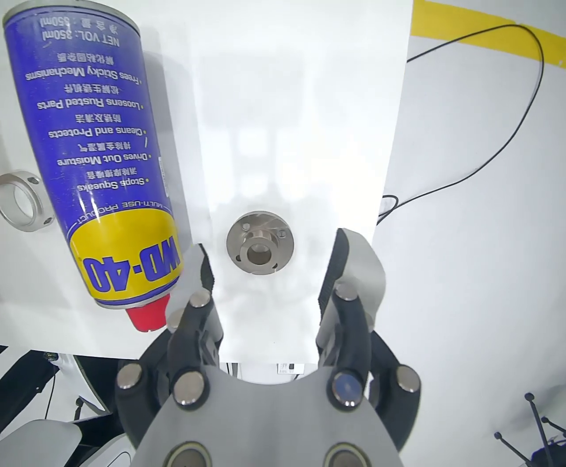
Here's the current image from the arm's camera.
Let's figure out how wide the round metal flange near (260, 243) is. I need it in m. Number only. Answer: 0.055
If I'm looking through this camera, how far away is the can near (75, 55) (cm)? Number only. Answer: 8.9
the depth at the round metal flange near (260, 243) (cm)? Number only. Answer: 17.1
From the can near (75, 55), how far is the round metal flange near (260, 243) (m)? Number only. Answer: 0.148
